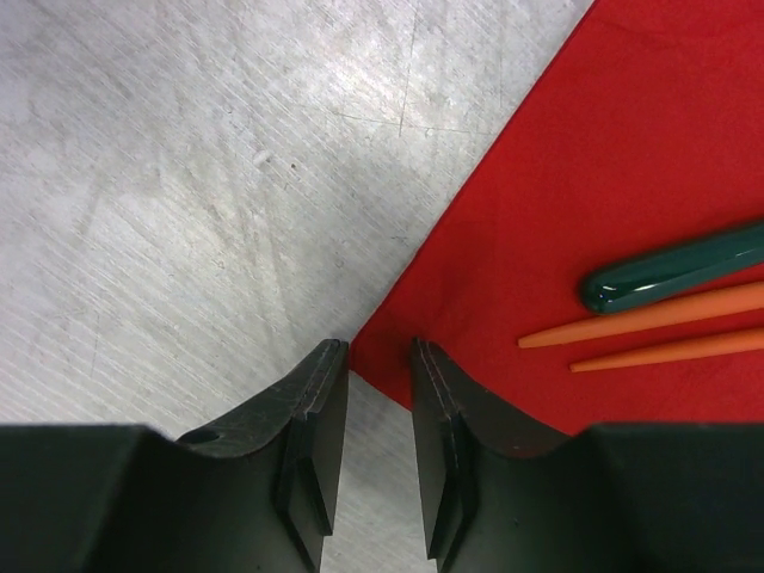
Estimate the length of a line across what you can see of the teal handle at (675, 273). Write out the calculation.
True size ≈ 1.3 cm
Endpoints: (668, 247), (681, 291)
Size in the image = √((681 − 668)² + (291 − 247)²) = 46 px
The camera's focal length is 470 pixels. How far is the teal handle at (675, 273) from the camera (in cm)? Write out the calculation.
Depth = focal length × true size / size in the image = 470 × 1.3 / 46 = 13.3 cm
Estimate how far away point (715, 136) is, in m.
0.14
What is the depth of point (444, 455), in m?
0.08
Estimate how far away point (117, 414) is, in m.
0.16
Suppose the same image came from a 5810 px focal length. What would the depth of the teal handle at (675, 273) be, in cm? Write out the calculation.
Depth = focal length × true size / size in the image = 5810 × 1.3 / 46 = 164.2 cm
